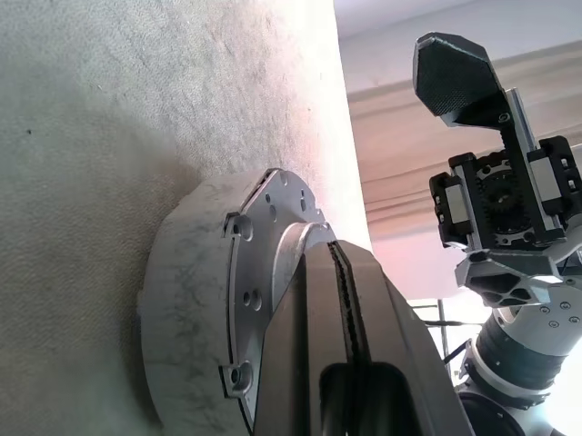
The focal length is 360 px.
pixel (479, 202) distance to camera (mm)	170
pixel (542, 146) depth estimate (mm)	159
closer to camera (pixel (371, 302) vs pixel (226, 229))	pixel (371, 302)
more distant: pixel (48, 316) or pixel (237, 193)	pixel (237, 193)
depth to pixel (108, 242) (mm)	88
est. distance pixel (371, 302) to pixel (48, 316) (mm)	64
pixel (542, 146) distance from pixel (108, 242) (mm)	177
